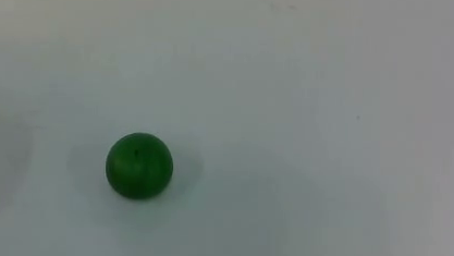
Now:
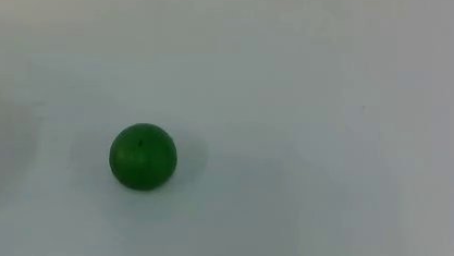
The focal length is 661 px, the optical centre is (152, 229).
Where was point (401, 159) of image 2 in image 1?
[394, 169]
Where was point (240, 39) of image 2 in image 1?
[235, 49]
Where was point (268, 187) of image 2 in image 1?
[263, 196]
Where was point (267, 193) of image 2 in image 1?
[262, 202]
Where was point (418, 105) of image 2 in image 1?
[411, 115]
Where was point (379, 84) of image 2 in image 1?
[373, 94]
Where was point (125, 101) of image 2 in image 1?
[121, 111]
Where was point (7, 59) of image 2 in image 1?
[3, 68]
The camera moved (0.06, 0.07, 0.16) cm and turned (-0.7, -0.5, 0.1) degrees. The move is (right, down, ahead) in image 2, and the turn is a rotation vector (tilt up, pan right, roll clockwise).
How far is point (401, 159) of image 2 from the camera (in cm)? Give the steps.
In image 1: (394, 169)
Lens distortion: small
Corrected for the turn = (394, 169) rotated by (0.7, 0.5, -0.1) degrees = (401, 160)
Parallax in y = 160 - 159 = 1 px, too small to triangulate
Depth ≈ 45.0 cm
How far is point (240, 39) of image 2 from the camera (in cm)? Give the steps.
In image 1: (235, 49)
Lens distortion: small
Corrected for the turn = (235, 49) rotated by (0.7, 0.5, -0.1) degrees = (241, 40)
Parallax in x = 241 - 240 = 1 px, too small to triangulate
Depth ≈ 50.2 cm
